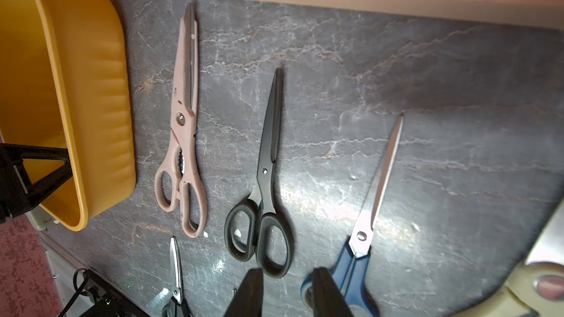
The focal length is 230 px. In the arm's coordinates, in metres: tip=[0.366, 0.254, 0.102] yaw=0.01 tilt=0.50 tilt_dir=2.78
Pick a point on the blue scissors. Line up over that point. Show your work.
Blue scissors: at (350, 270)
Spot straight below the gripper: (339, 194)
Gap right in the image: about 0.013 m
Gap up in the image: about -0.056 m
Image right, in the arm's axes = (cos(yaw), sin(yaw)) = (cos(0.01), sin(0.01)) = (1.000, 0.010)
Image up, in the arm's axes = (-sin(yaw), cos(yaw)) = (-0.010, 1.000)
Move = gap right * image right + gap up * image up = 0.013 * (1.000, 0.010) + (-0.056) * (-0.010, 1.000) = (0.014, -0.056) m
New position = tip + move = (0.366, 0.254) + (0.014, -0.056) = (0.380, 0.198) m
Length of the move = sqrt(0.014^2 + (-0.056)^2) = 0.058 m
Already lined up (within 0.02 m)? 0.058 >= 0.02, so no
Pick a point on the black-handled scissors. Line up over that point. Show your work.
Black-handled scissors: at (258, 205)
Spot straight below the gripper: (339, 194)
Gap right in the image: about -0.070 m
Gap up in the image: about -0.022 m
Image right, in the arm's axes = (cos(yaw), sin(yaw)) = (cos(0.01), sin(0.01)) = (1.000, 0.010)
Image up, in the arm's axes = (-sin(yaw), cos(yaw)) = (-0.010, 1.000)
Move = gap right * image right + gap up * image up = -0.070 * (1.000, 0.010) + (-0.022) * (-0.010, 1.000) = (-0.070, -0.023) m
New position = tip + move = (0.366, 0.254) + (-0.070, -0.023) = (0.296, 0.231) m
Length of the move = sqrt((-0.070)^2 + (-0.023)^2) = 0.074 m
Already lined up (within 0.02 m)? 0.074 >= 0.02, so no
